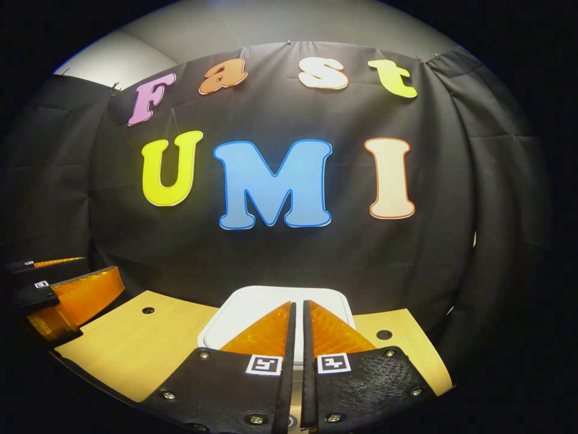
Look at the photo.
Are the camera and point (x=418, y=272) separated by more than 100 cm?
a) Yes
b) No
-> b
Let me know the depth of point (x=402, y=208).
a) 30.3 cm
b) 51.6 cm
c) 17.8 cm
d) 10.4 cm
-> b
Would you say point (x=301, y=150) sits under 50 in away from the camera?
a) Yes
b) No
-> a
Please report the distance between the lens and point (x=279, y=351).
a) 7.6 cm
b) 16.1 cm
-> a
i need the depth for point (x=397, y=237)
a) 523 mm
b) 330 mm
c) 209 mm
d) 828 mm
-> a
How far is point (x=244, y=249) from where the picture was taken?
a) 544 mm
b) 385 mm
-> a
